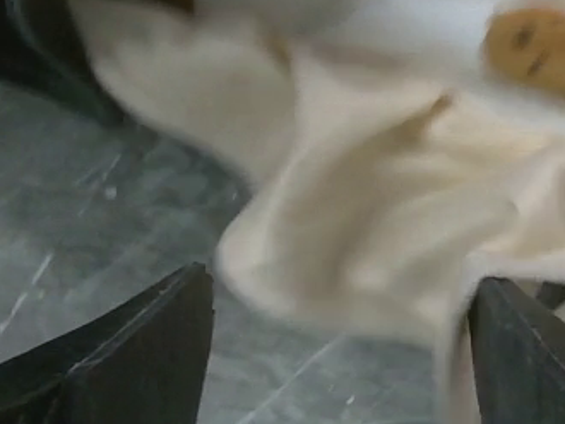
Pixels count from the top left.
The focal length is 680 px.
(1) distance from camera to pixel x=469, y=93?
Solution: 18.8cm
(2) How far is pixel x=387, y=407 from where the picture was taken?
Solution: 29.8cm
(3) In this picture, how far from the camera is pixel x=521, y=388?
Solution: 9.3cm
